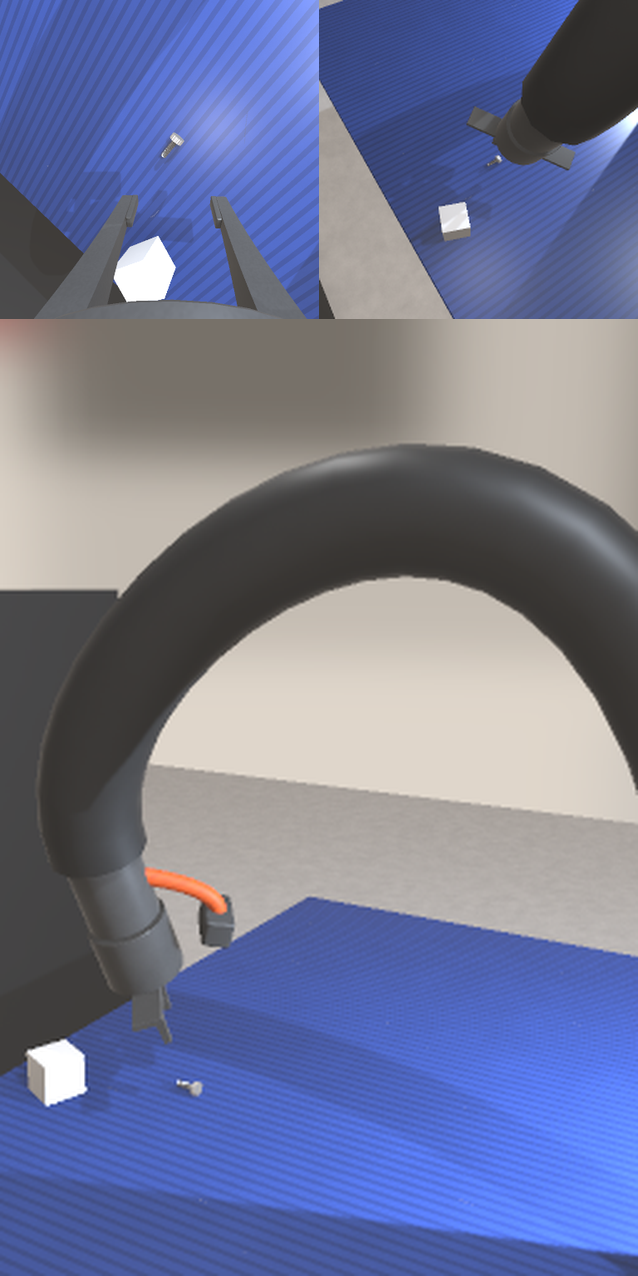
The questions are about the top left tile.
Calculate the distance from the bolt at (172, 145) to the block at (145, 271). Give it in centimetres.
Answer: 10.7
Checking: how far is the bolt at (172, 145) from my camera right now in centimetres?
Answer: 16.5
How far away does the block at (145, 271) sit from the point where this was shot in centimetres?
Answer: 16.2
camera to the point at (55, 32) longer than camera to the point at (317, 221)? Reply YES or NO.
Answer: YES
Which sits further from the lens, the point at (154, 187) or the point at (230, 147)?
Answer: point at (154, 187)
Is the camera more than 10 cm away from the point at (23, 104)? Reply YES or NO.
Answer: YES
What's the camera depth reading for the point at (311, 282) in centimetres?
Answer: 15.3
